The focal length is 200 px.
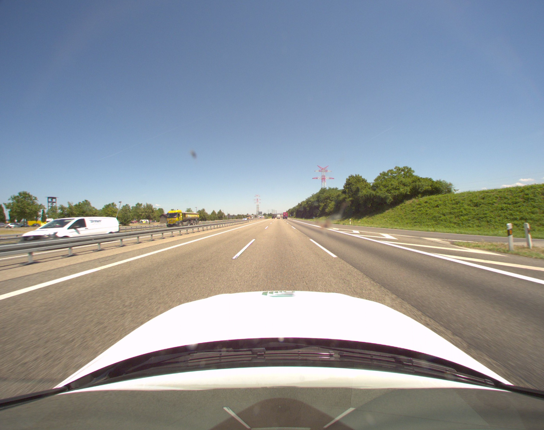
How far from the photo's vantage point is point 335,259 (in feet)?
23.1

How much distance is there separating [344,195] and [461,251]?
43.4m

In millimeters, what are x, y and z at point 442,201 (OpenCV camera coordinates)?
(21335, -1521, 26003)

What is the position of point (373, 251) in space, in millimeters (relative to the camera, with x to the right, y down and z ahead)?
(4232, 1594, 8839)

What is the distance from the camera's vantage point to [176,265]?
6574 mm

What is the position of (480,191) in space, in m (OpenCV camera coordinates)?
(23.85, -2.54, 23.72)

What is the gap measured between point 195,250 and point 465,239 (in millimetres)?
15122

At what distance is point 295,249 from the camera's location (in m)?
9.35

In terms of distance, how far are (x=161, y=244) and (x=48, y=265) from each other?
16.7 ft

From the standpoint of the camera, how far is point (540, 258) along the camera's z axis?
6829 mm

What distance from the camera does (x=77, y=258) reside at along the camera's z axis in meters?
7.96

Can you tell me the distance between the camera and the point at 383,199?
35251 mm

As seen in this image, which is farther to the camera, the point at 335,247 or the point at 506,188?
the point at 506,188

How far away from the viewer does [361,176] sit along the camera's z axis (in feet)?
166

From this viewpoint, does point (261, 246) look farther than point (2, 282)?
Yes

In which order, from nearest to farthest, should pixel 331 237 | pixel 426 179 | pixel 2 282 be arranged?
1. pixel 2 282
2. pixel 331 237
3. pixel 426 179

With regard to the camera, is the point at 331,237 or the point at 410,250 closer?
the point at 410,250

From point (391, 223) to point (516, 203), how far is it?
12.0 m

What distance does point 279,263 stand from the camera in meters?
6.70

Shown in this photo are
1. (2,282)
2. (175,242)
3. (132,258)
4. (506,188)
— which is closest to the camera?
(2,282)

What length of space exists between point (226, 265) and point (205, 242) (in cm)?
626

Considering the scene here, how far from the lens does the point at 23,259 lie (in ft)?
27.0

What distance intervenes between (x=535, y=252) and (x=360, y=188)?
3478 centimetres
